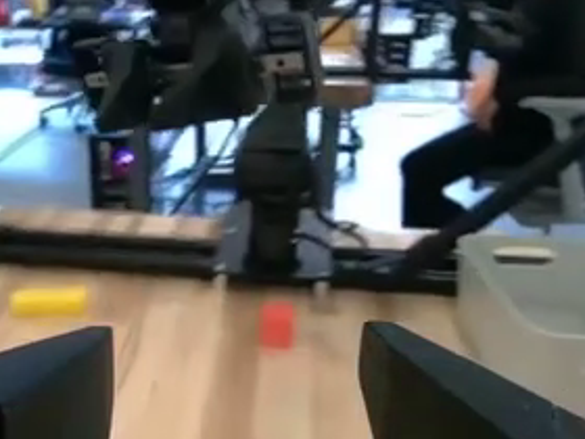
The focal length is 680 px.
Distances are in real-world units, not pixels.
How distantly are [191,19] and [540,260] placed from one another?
44.3 cm

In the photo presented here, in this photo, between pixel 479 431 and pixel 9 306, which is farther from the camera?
pixel 9 306

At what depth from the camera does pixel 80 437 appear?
0.081 metres

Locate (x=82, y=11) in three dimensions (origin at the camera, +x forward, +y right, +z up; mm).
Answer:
(3665, -1174, 1164)

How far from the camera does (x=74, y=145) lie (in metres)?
3.921

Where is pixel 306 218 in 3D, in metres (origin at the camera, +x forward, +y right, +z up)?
(0.856, 0.013, 0.001)

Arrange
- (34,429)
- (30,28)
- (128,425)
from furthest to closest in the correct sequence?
(30,28), (128,425), (34,429)

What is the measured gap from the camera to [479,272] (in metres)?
0.641

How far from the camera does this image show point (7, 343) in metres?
0.601

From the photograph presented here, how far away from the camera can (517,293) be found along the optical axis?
2.370 ft

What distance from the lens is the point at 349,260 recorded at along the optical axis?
791 millimetres

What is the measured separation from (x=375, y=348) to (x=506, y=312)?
504mm

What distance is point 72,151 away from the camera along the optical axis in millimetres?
3785

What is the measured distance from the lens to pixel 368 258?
31.12 inches

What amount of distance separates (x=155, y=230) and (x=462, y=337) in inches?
15.52

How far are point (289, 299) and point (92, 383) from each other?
646 millimetres

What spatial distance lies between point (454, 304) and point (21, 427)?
71.2cm

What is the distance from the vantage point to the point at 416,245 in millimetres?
768

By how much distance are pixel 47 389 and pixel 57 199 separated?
3212mm

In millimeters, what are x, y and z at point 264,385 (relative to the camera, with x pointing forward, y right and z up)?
(581, -26, -142)

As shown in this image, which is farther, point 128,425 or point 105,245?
point 105,245

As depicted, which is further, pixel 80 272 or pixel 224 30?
pixel 80 272

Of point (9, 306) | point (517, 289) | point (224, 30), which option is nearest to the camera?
point (224, 30)
